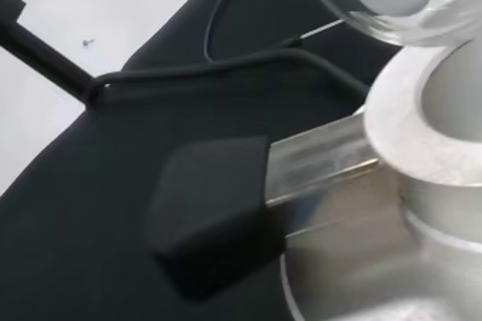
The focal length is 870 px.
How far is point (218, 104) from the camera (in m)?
0.500
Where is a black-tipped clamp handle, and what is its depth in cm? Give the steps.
Location: (216, 213)
Edge pixels: (145, 235), (265, 203)
Apparent span = sqrt((265 - 145)^2 + (235 - 203)^2) = 124 px
Real span ≈ 2.8 cm
Depth = focal length * real span / apparent span = 870 * 2.8 / 124 = 19.6 cm
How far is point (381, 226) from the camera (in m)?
0.205
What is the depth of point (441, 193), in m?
0.175
